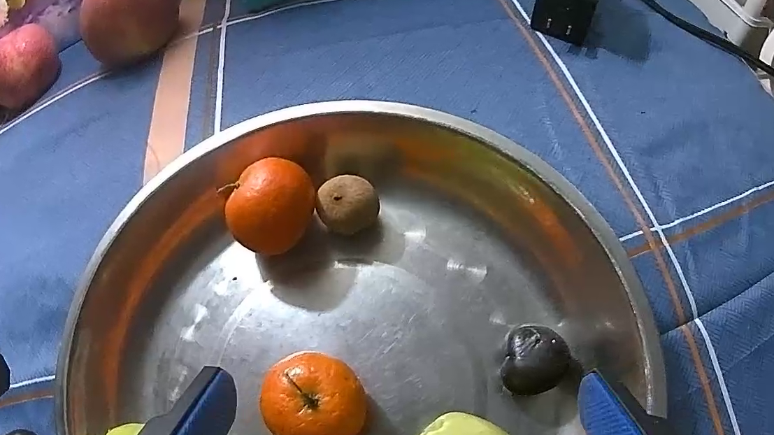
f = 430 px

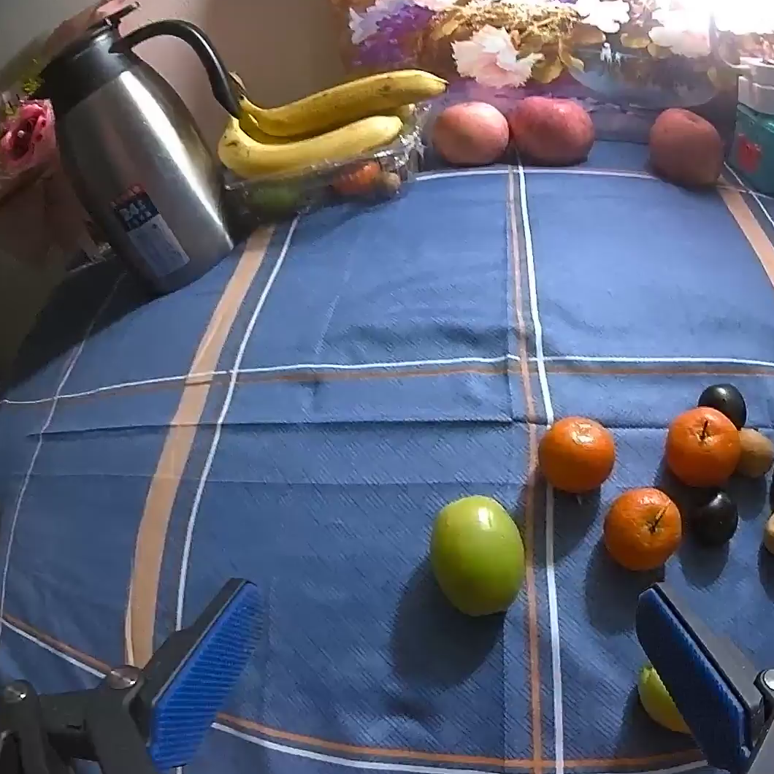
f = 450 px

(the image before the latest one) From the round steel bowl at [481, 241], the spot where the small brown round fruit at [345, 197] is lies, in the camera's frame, 56 mm to the left, 17 mm up and 11 mm back.
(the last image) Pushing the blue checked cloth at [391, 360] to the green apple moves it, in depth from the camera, closer
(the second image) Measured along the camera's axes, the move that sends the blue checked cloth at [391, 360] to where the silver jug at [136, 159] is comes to 214 mm to the left, 178 mm up and 30 mm back.
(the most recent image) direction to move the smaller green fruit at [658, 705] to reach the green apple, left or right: left
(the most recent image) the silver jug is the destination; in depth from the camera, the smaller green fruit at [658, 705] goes farther
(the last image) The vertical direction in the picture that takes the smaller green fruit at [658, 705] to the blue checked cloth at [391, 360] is up.
